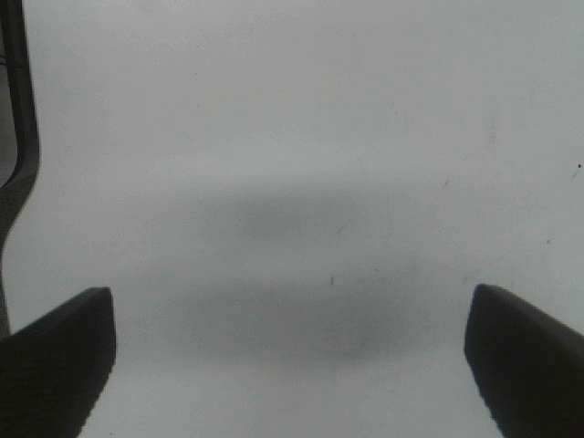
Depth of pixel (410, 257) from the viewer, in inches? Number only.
9.9
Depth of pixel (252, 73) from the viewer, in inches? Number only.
8.4
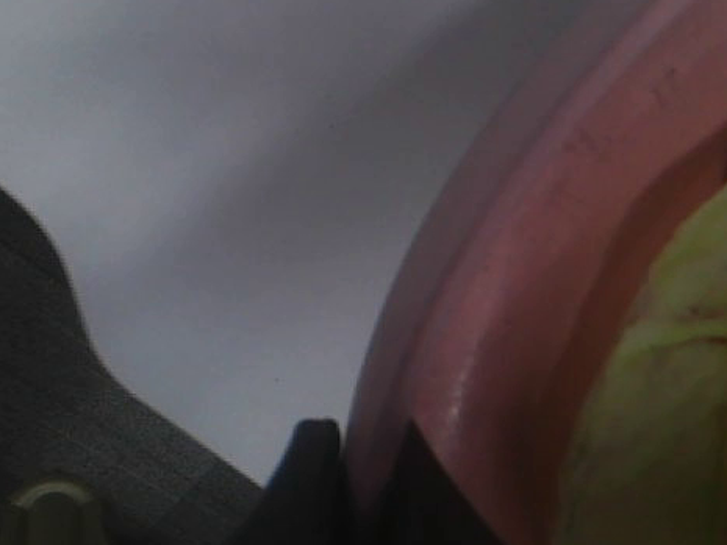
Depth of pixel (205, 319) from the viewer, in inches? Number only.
9.0
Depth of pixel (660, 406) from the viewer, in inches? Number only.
4.8
